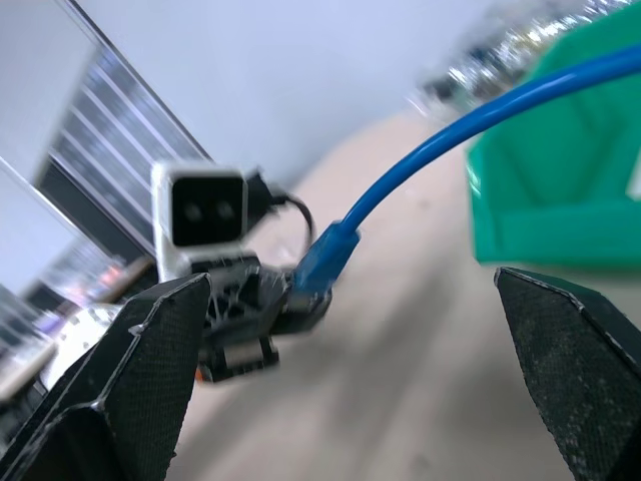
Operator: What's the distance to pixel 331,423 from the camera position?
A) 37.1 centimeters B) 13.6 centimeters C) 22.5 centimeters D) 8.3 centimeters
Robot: C) 22.5 centimeters
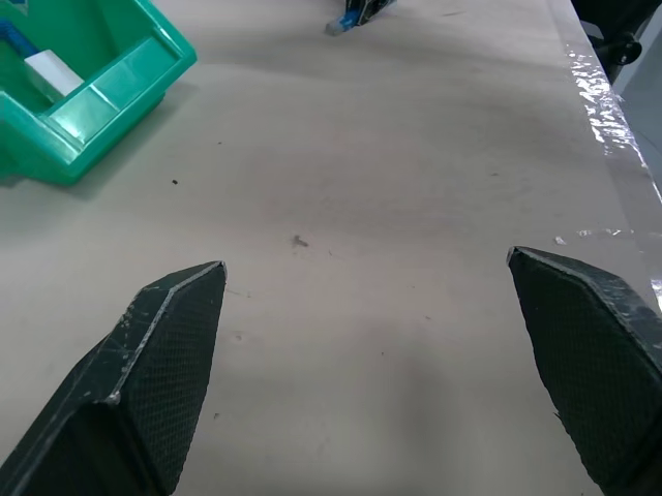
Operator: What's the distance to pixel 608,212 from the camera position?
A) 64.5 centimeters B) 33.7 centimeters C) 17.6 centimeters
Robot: C) 17.6 centimeters
